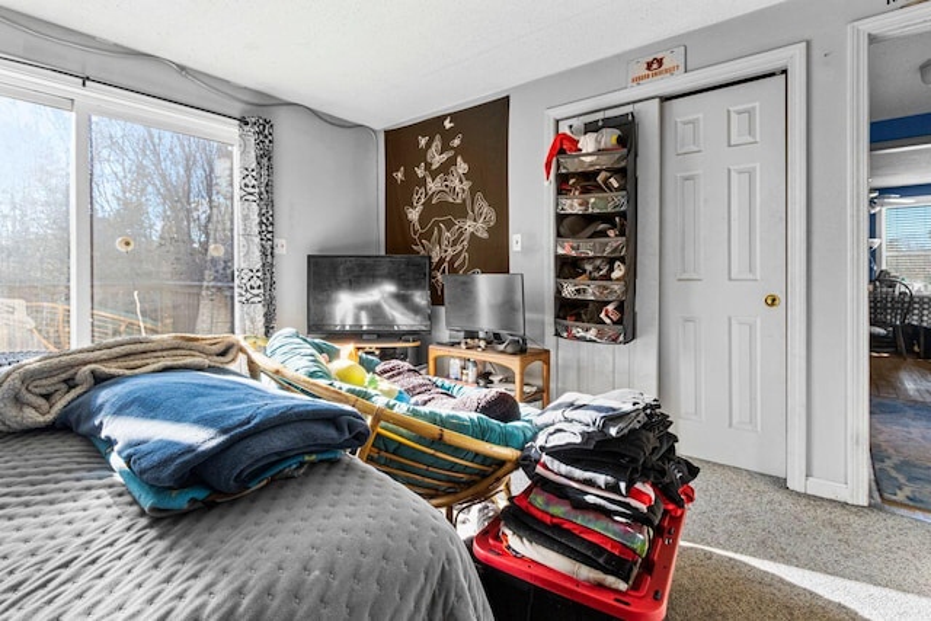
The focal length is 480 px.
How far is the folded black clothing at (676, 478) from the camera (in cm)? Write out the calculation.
Edges: (652, 464), (690, 484)
Physical size ≈ 11.1 cm
Size in the image = √((690 - 652)² + (484 - 464)²) = 43 px
Depth = focal length × physical size / size in the image = 480 × 11.1 / 43 = 123.9 cm
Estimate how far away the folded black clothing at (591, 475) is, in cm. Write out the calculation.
Edges: (542, 455), (642, 484)
Physical size ≈ 24.0 cm
Size in the image = √((642 - 542)² + (484 - 455)²) = 104 px
Depth = focal length × physical size / size in the image = 480 × 24.0 / 104 = 110.8 cm
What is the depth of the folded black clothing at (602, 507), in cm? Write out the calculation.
Edges: (532, 480), (661, 513)
Physical size ≈ 30.9 cm
Size in the image = √((661 - 532)² + (513 - 480)²) = 133 px
Depth = focal length × physical size / size in the image = 480 × 30.9 / 133 = 111.5 cm
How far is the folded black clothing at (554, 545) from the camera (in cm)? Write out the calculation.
Edges: (501, 512), (632, 576)
Physical size ≈ 34.0 cm
Size in the image = √((632 - 501)² + (576 - 512)²) = 146 px
Depth = focal length × physical size / size in the image = 480 × 34.0 / 146 = 111.8 cm
